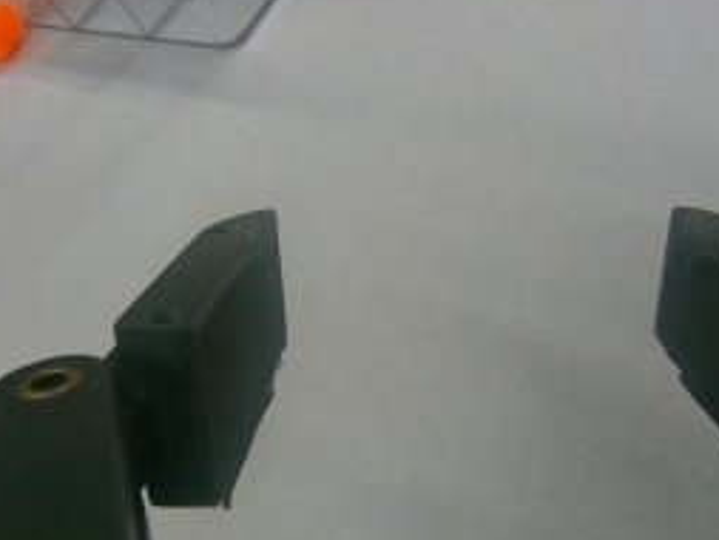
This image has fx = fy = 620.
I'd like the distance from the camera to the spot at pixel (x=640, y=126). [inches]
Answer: 6.4
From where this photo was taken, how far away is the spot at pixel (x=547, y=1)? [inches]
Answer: 7.9
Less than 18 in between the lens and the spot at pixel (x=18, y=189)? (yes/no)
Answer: yes
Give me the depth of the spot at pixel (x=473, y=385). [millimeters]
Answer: 141
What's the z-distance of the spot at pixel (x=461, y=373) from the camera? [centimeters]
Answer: 14.3
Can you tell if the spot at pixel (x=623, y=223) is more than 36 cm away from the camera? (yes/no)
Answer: no
